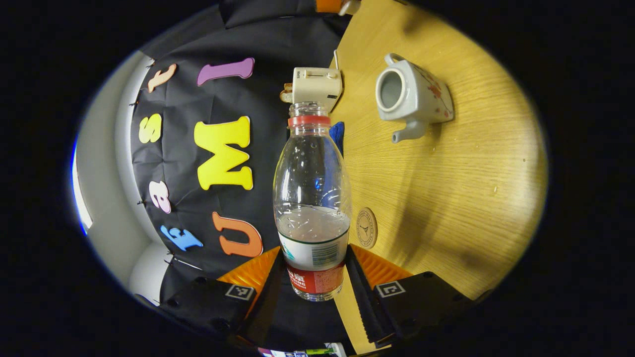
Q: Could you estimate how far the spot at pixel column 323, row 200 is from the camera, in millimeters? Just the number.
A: 97
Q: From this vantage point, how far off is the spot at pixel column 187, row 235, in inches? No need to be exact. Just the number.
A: 27
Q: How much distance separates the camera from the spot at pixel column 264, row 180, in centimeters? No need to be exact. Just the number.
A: 60
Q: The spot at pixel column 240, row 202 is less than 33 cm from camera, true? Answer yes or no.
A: no
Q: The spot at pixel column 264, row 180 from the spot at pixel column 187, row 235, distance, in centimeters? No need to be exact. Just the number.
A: 71
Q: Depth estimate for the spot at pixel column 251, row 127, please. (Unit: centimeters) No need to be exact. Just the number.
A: 54
